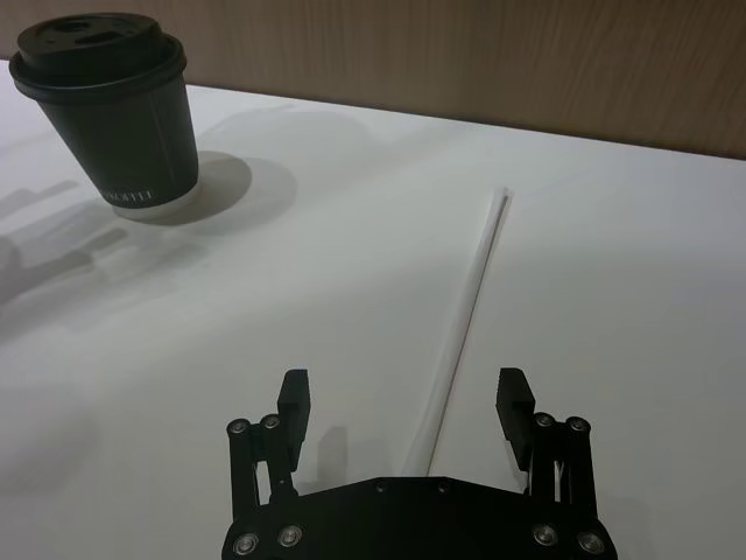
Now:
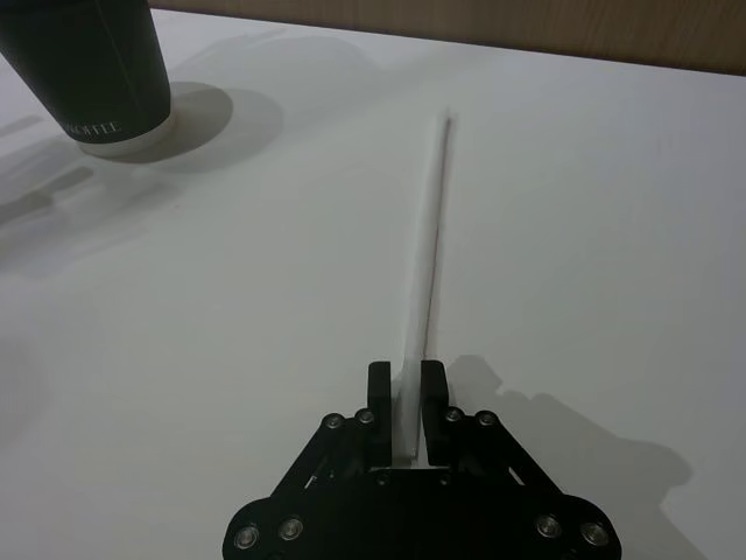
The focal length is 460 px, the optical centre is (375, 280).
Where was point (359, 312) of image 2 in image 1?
[373, 360]
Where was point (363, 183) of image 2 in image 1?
[370, 245]
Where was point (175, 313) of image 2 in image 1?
[208, 362]
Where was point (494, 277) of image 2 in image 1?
[489, 329]
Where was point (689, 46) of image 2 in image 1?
[647, 127]
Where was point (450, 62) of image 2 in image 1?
[443, 136]
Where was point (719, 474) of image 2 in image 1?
[687, 500]
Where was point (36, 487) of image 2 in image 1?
[91, 519]
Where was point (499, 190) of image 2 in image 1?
[490, 252]
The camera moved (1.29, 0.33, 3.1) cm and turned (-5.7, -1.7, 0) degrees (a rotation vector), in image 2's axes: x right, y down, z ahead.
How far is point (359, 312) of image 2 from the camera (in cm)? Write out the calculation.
Same point in image 1: (373, 360)
Lens distortion: small
Corrected for the turn = (373, 360) rotated by (5.7, 1.7, 0) degrees = (387, 314)
Parallax in x = 387 - 359 = 28 px
Pixels from centre = 387 - 375 = 12 px
Depth = (focal length × move right - pixels from centre × move ahead) / parallax = (460 × 1.29 - 12 × 3.1) / 28 = (593.4 - 37.2) / 28 = 556.2 / 28 = 19.9 cm
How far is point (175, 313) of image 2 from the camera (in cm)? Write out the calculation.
Same point in image 1: (208, 362)
Lens distortion: small
Corrected for the turn = (208, 362) rotated by (5.7, 1.7, 0) degrees = (225, 315)
Parallax in x = 225 - 175 = 50 px
Pixels from centre = 225 - 375 = -150 px
Depth = (focal length × move right - pixels from centre × move ahead) / parallax = (460 × 1.29 - (-150) × 3.1) / 50 = (593.4 - (-465)) / 50 = 1058.4 / 50 = 21.2 cm
